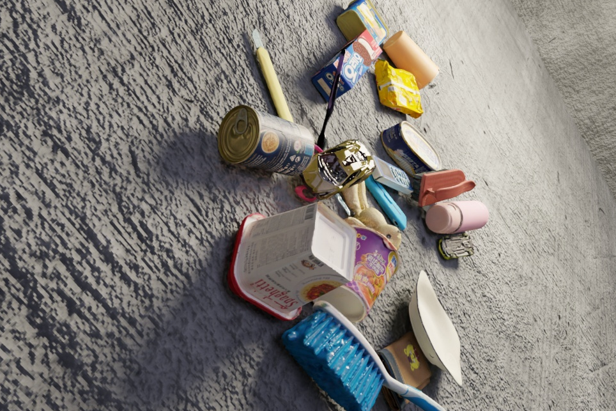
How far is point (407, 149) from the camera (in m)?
1.151
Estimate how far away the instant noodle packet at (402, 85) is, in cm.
123.7
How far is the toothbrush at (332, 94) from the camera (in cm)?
96.5
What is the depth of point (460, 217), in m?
1.190
